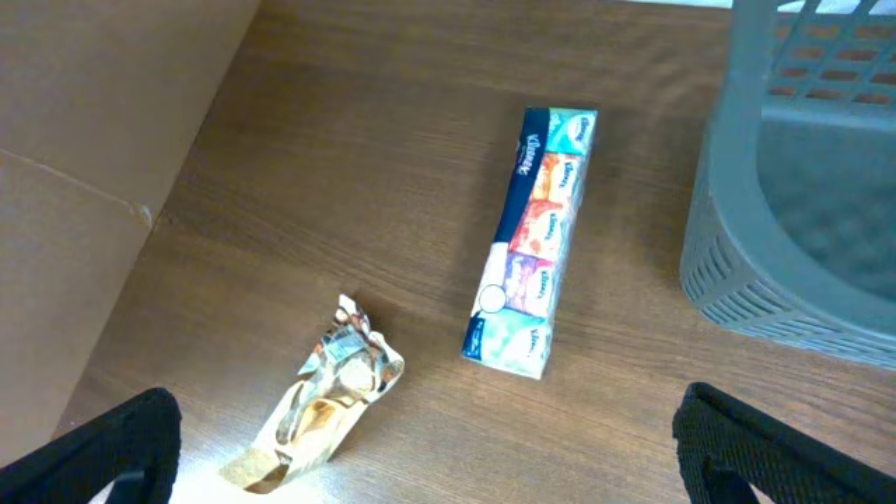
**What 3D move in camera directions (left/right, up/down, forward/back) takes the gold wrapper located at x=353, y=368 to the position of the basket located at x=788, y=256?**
Right: 22.5 cm; up: 11.1 cm; back: 26.8 cm

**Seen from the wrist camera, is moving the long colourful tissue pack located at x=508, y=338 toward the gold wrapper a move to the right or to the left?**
Left

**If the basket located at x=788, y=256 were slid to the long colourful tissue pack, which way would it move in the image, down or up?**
Down

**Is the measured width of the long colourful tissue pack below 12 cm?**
Yes

